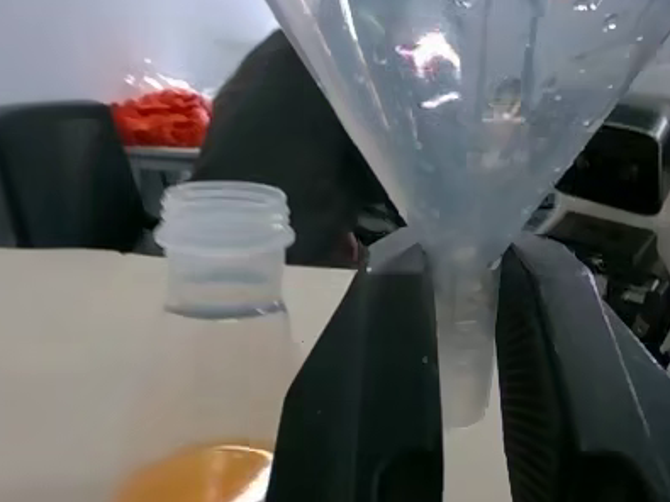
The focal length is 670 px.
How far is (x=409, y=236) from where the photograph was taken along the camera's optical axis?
9.1 centimetres

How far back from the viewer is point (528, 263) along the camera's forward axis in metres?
0.081

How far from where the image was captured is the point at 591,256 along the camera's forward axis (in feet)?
0.770

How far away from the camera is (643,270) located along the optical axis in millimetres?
229

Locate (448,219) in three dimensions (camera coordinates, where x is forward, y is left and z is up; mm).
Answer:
(89, -15, 4)

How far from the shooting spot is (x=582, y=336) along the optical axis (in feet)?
0.218

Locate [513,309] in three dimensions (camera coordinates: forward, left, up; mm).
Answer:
(79, -21, -7)

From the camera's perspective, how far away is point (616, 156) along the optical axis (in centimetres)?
20.1

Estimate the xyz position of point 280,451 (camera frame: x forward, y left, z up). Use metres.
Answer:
(0.064, 0.005, -0.018)

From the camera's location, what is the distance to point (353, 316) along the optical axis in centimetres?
7.3

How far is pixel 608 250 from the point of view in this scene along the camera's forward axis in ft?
0.760

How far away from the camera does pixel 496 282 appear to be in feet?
0.302

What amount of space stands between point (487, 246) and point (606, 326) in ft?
0.078

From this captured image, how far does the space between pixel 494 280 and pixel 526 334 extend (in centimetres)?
2.2
